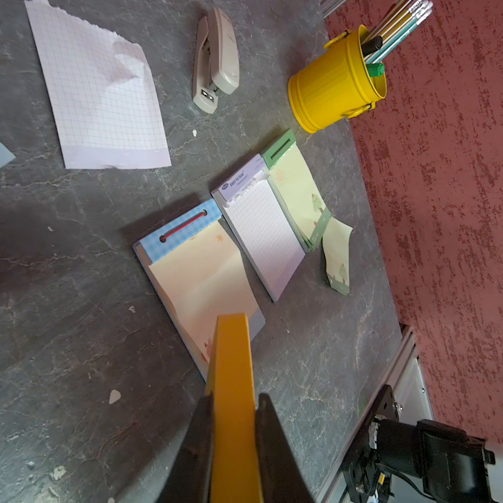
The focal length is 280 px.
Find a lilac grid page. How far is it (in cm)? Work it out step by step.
Pixel: (98, 77)
Edges: (49, 95), (150, 70)
Size in pixels = √((150 − 49)² + (95 − 70)²) = 104 px
True size ≈ 9.0 cm
Depth = focal length × true size / size in pixels = 280 × 9.0 / 104 = 24.2 cm
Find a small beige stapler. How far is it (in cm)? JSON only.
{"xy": [216, 76], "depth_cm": 28.2}
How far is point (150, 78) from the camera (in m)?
0.257
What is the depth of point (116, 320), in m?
0.217
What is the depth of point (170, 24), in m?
0.302
